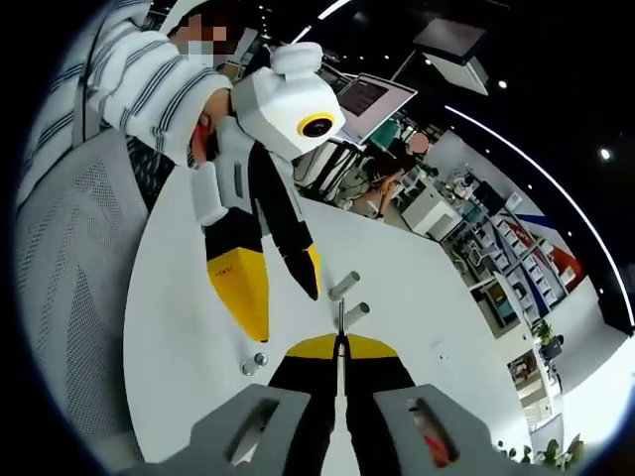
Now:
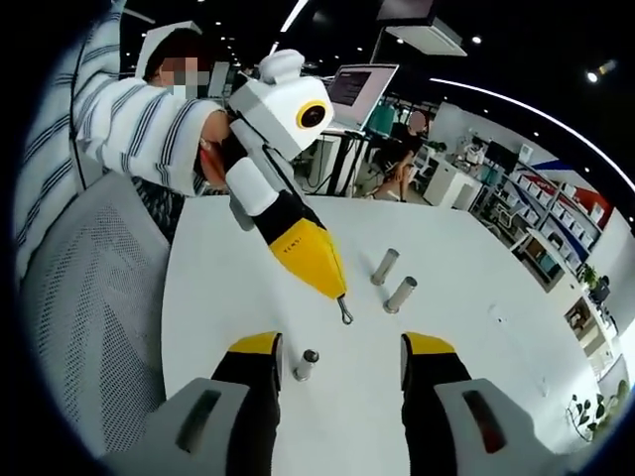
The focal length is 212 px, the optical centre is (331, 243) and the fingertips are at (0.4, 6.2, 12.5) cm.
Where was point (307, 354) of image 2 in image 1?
[257, 357]
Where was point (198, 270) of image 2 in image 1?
[171, 248]
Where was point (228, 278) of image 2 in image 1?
[197, 263]
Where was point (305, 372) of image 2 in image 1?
[251, 369]
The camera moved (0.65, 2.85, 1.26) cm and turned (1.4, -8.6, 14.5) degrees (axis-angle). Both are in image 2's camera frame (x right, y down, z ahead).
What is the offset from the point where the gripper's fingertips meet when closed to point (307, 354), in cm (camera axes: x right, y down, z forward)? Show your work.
In image 1: (257, 357)
Lens distortion: too large to triangulate
Estimated depth ~ 16.0 cm
Right of the camera ~ -2.0 cm
Down from the camera ~ 9.3 cm
From the fingertips = (right, down, depth) - fingertips = (-2.0, 9.3, 16.0) - (0.4, 6.2, 12.5) = (-2.4, 3.1, 3.5) cm
Between the fingers? no
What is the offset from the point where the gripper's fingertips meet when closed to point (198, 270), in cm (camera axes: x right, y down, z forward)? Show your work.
In image 1: (171, 248)
Lens distortion: too large to triangulate
Estimated depth ~ 26.2 cm
Right of the camera ~ -19.2 cm
Down from the camera ~ 3.8 cm
From the fingertips = (right, down, depth) - fingertips = (-19.2, 3.8, 26.2) - (0.4, 6.2, 12.5) = (-19.6, -2.4, 13.7) cm
Between the fingers? no
